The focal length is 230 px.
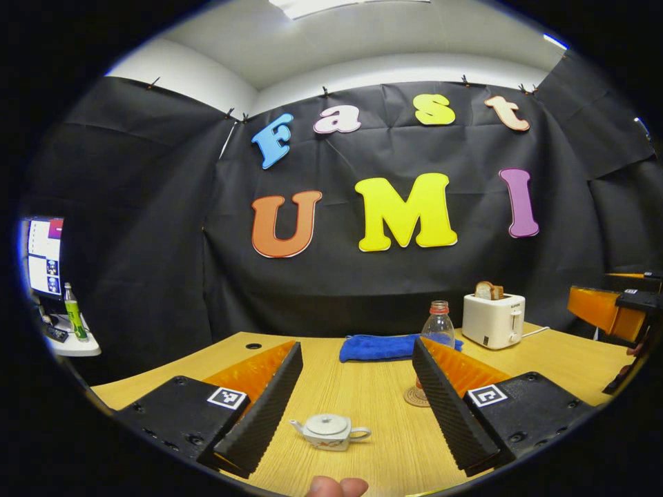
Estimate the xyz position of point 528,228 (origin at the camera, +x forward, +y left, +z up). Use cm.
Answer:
(55.6, -70.1, 8.9)

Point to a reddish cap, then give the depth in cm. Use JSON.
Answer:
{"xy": [440, 310], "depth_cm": 28.4}

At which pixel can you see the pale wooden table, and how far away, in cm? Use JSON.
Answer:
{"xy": [368, 393], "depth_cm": 33.9}

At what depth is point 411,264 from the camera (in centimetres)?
69.1

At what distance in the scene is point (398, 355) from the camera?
48.9 centimetres

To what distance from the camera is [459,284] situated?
631 millimetres

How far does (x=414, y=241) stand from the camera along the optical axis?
2.306 feet

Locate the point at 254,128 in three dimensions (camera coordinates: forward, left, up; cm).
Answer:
(103.6, 46.4, 76.9)

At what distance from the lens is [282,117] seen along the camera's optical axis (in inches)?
39.08

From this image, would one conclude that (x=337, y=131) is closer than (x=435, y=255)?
No

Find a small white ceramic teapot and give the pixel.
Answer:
(329, 431)

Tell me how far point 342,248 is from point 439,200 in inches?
15.72

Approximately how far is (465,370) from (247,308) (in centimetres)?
88.7

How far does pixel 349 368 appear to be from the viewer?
47.1cm

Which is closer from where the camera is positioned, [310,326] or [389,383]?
[389,383]

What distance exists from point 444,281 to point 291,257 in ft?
1.803

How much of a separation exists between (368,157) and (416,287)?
23.11 inches

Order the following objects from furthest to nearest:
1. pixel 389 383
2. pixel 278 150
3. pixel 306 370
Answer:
1. pixel 278 150
2. pixel 306 370
3. pixel 389 383

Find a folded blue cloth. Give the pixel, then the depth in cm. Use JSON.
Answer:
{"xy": [379, 346], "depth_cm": 55.1}

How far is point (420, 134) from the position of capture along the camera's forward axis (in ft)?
2.456

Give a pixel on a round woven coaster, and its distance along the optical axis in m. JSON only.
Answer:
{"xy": [416, 396], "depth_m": 0.296}

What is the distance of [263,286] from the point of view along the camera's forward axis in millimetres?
811
